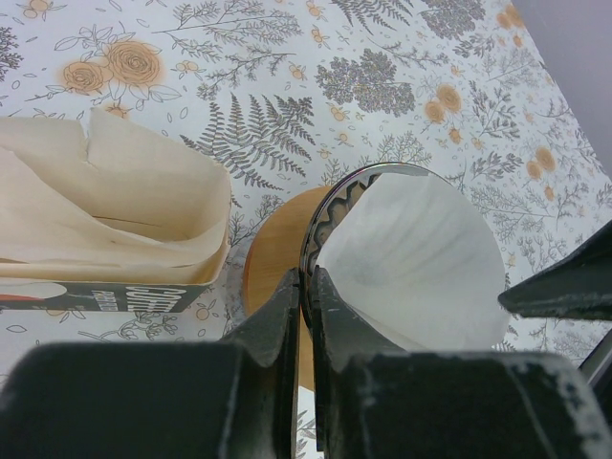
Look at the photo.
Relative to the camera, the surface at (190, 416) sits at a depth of 0.030 m.
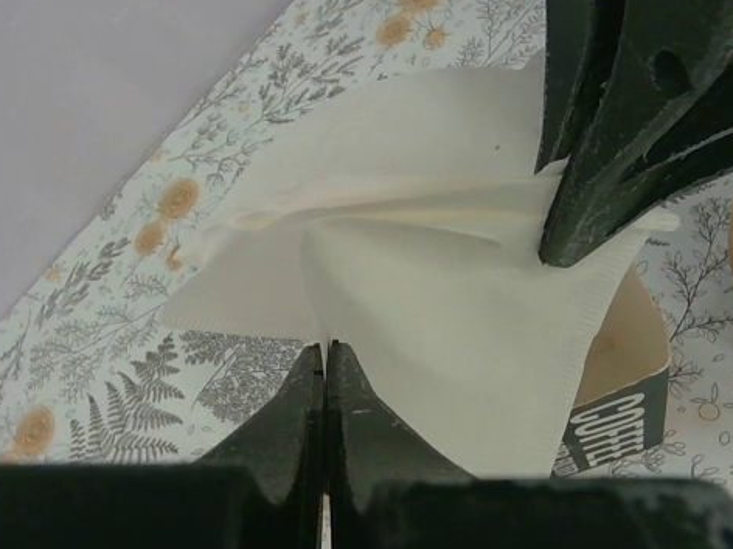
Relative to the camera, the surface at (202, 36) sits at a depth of 0.515 m.
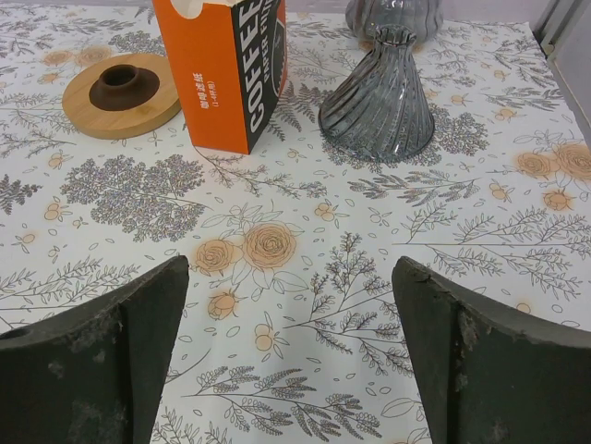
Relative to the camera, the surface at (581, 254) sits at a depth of 0.262 m.
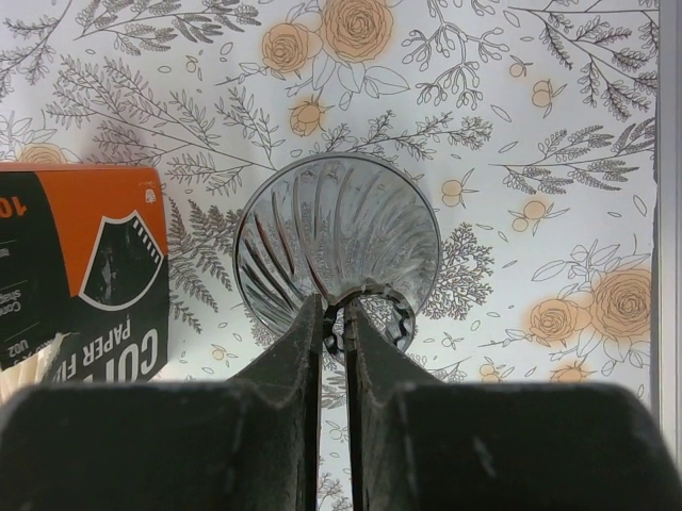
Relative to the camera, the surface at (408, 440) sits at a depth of 0.031 m.
